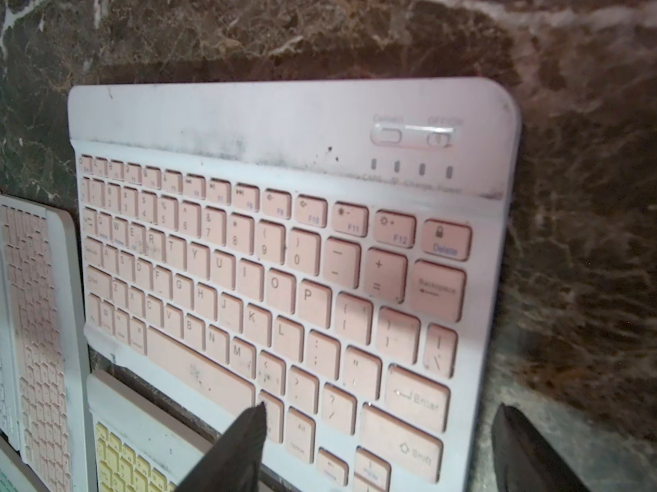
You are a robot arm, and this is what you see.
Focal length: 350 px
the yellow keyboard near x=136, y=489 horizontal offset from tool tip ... 161 mm left
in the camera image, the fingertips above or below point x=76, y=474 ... above
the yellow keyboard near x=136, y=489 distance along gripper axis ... 70 mm
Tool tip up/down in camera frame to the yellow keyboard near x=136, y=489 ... down
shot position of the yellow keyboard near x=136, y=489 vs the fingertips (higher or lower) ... lower
